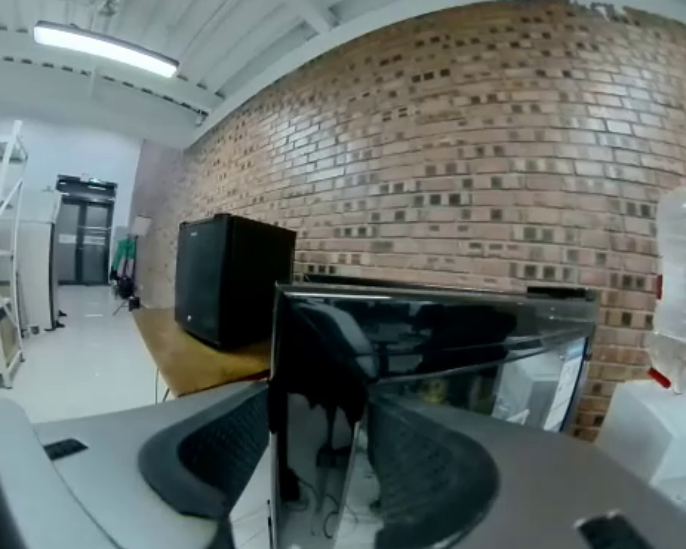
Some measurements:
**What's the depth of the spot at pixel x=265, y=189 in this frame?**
4.4 feet

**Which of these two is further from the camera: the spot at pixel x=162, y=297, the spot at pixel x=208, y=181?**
The spot at pixel x=162, y=297

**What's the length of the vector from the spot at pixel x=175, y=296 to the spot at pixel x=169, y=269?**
6.6 feet

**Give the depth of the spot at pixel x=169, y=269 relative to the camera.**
7.6 feet

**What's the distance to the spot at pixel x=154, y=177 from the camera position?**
10.6 feet

